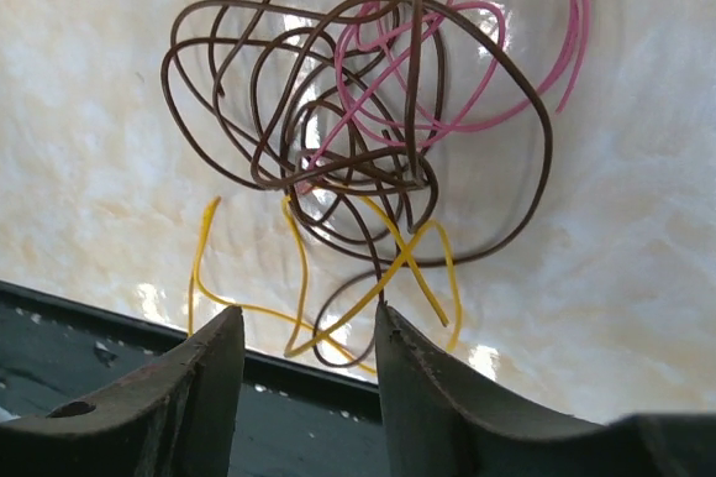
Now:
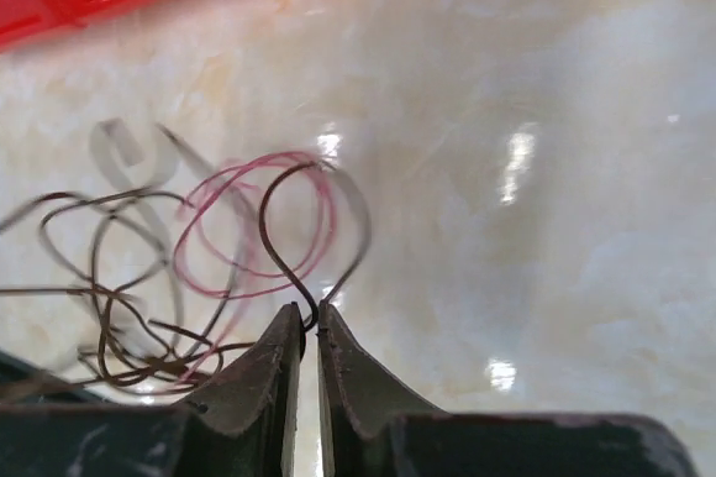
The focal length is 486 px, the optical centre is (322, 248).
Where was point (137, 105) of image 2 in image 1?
out of view
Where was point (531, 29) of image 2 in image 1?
out of view
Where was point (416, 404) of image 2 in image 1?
on the gripper
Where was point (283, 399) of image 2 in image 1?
on the gripper
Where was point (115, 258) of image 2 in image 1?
out of view
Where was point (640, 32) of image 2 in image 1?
out of view
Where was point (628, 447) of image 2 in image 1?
on the gripper
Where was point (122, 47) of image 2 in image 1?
out of view
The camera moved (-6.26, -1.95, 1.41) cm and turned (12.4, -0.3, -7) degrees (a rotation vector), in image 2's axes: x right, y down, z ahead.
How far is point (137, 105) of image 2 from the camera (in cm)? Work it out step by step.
In image 1: out of view, so can't triangulate
Depth by eye ≈ 23.1 cm
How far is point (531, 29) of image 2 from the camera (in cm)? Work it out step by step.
In image 1: out of view, so can't triangulate
Depth by eye ≈ 14.1 cm
